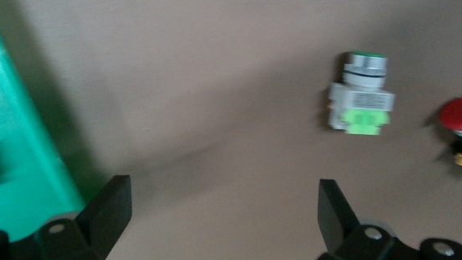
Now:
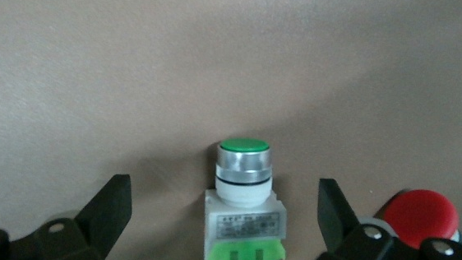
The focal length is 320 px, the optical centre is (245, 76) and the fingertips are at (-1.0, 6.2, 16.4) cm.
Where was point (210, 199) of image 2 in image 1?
[339, 86]
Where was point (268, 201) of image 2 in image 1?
[381, 88]
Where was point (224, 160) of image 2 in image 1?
[354, 60]
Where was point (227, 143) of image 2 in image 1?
[353, 51]
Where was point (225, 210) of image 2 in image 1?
[355, 90]
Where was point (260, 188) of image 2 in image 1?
[377, 79]
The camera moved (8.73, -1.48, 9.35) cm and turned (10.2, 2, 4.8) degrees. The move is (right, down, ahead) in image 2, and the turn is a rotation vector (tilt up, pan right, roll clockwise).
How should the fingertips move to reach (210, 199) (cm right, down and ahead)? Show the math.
Same point in image 1: (339, 86)
Lens distortion: small
Corrected for the turn = (339, 86) rotated by (-10.2, -2, -4.8) degrees = (332, 136)
Disparity in x = 332 - 210 = 122 px
Pixels from centre = 332 - 245 = 87 px
Depth = (focal length * move right - pixels from centre * move ahead) / disparity = (320 * 8.73 - 87 * 9.35) / 122 = (2793.6 - 813.45) / 122 = 1980.15 / 122 = 16.2 cm
Right of the camera = (x - centre x) * depth / focal length = (210 - 245) * 16.2 / 320 = -1.8 cm
Down from the camera = (y - centre y) * depth / focal length = (199 - 76) * 16.2 / 320 = 6.2 cm
Offset = (right, down, depth) - fingertips = (-1.8, 6.2, 16.2) - (-1.0, 6.2, 16.4) = (-0.8, 0.0, -0.2) cm
Would closing now pinch that exact spot? yes
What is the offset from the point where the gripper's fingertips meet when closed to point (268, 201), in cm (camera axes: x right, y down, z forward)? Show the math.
Same point in image 1: (381, 88)
Lens distortion: small
Corrected for the turn = (381, 88) rotated by (-10.2, -2, -4.8) degrees = (373, 134)
Disparity in x = 373 - 268 = 105 px
Pixels from centre = 373 - 245 = 128 px
Depth = (focal length * move right - pixels from centre * move ahead) / disparity = (320 * 8.73 - 128 * 9.35) / 105 = (2793.6 - 1196.8) / 105 = 1596.8 / 105 = 15.2 cm
Right of the camera = (x - centre x) * depth / focal length = (268 - 245) * 15.2 / 320 = 1.1 cm
Down from the camera = (y - centre y) * depth / focal length = (201 - 76) * 15.2 / 320 = 5.9 cm
Offset = (right, down, depth) - fingertips = (1.1, 5.9, 15.2) - (-1.0, 6.2, 16.4) = (2.1, -0.3, -1.2) cm
Would closing now pinch that exact spot? maybe
